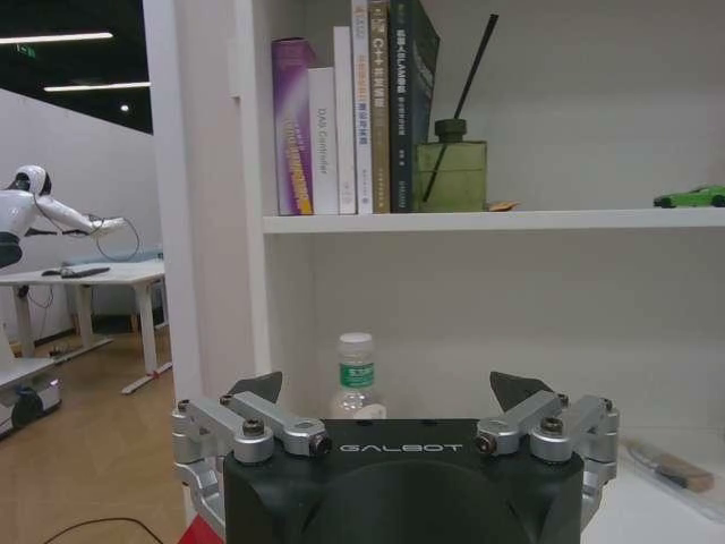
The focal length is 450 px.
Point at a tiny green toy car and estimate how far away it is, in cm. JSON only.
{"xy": [704, 197], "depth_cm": 48.5}
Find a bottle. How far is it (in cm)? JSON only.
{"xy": [356, 401], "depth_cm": 51.3}
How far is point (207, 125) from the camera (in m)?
0.72
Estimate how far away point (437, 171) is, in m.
0.56
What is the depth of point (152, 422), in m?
2.42
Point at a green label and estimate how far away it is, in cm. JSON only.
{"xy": [354, 376], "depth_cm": 51.2}
